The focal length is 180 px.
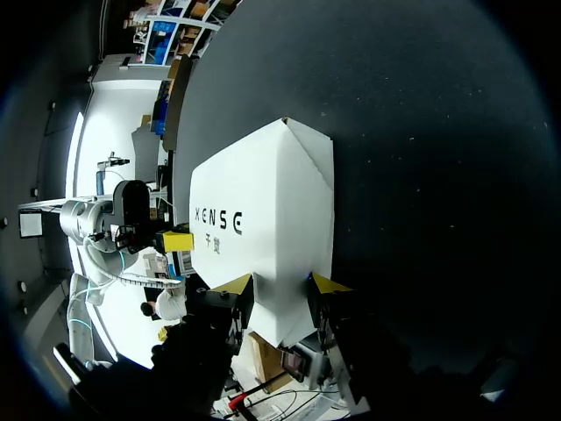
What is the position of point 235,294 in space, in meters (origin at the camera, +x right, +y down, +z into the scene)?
(-0.023, 0.041, 0.082)

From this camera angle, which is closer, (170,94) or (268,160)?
(268,160)

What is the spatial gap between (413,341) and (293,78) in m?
0.215

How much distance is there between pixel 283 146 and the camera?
9.5cm

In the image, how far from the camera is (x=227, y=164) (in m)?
0.139

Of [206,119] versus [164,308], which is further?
[164,308]

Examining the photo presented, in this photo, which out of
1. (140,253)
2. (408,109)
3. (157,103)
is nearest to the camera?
(408,109)

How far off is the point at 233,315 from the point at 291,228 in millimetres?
54

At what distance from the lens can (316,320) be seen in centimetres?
8.4

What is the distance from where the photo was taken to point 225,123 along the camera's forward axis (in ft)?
0.790

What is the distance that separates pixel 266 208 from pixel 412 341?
0.121 metres

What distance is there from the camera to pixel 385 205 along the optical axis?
0.087 metres

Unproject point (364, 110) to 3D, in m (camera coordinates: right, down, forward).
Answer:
(0.048, -0.059, 0.091)

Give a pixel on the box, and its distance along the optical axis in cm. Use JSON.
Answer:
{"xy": [264, 220], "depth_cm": 10.3}

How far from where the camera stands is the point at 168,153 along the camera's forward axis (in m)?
1.160

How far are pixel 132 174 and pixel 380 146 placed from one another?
3521 mm

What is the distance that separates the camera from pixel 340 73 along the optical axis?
0.321ft

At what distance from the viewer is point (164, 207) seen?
1155 millimetres
